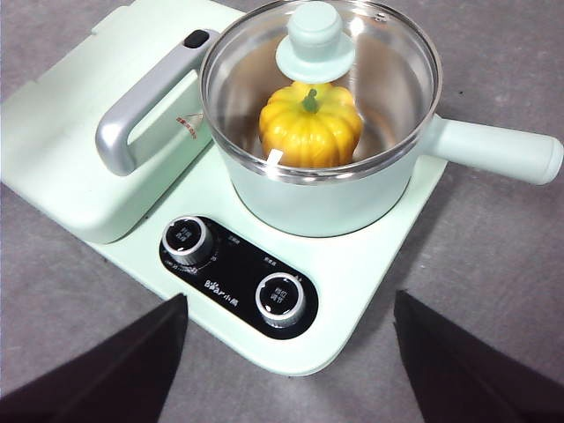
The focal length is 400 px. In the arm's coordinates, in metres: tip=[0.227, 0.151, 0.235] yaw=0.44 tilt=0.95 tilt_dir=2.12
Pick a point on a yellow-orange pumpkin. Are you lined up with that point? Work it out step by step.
Yellow-orange pumpkin: at (310, 128)
Going straight down, the gripper lands at: (328, 401)
Offset right in the picture: about 0.001 m
Offset up in the picture: about 0.167 m
Picture right, in the arm's axes = (cos(yaw), sin(yaw)) = (cos(0.44), sin(0.44)) = (0.905, 0.426)
Picture up, in the arm's axes = (-sin(yaw), cos(yaw)) = (-0.426, 0.905)
Move = offset right * picture right + offset up * picture up = 0.001 * (0.905, 0.426) + 0.167 * (-0.426, 0.905) = (-0.070, 0.152) m
Goal = tip + move = (0.227, 0.151) + (-0.070, 0.152) = (0.157, 0.303) m
Length of the move = sqrt((-0.070)^2 + 0.152^2) = 0.167 m
Lined up (within 0.02 m)? 0.167 >= 0.02, so no
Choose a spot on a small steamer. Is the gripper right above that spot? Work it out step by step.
Small steamer: at (336, 203)
Going straight down, the gripper lands at: (328, 401)
Offset right in the picture: about 0.016 m
Offset up in the picture: about 0.101 m
Picture right, in the arm's axes = (cos(yaw), sin(yaw)) = (cos(0.44), sin(0.44)) = (0.905, 0.426)
Picture up, in the arm's axes = (-sin(yaw), cos(yaw)) = (-0.426, 0.905)
Move = offset right * picture right + offset up * picture up = 0.016 * (0.905, 0.426) + 0.101 * (-0.426, 0.905) = (-0.029, 0.098) m
Goal = tip + move = (0.227, 0.151) + (-0.029, 0.098) = (0.198, 0.249) m
Length of the move = sqrt((-0.029)^2 + 0.098^2) = 0.102 m
Lined up (within 0.02 m)? 0.102 >= 0.02, so no
